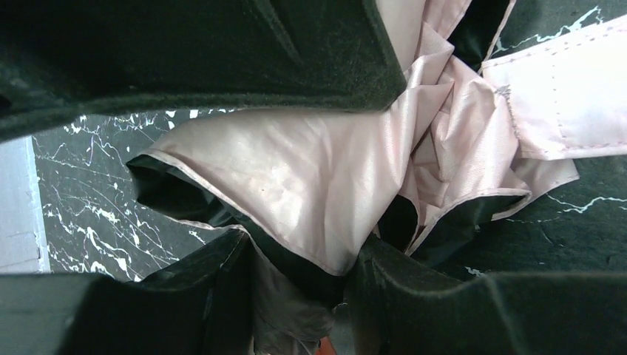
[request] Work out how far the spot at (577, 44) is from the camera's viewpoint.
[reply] 3.8 inches.
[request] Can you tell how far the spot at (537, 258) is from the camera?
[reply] 4.4 inches.
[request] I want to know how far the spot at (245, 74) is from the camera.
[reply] 2.6 inches.
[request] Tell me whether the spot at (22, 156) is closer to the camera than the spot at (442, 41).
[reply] No.
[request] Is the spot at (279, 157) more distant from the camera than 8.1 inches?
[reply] No.
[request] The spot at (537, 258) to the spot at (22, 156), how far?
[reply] 23.9 inches.
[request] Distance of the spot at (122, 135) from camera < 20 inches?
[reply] Yes.
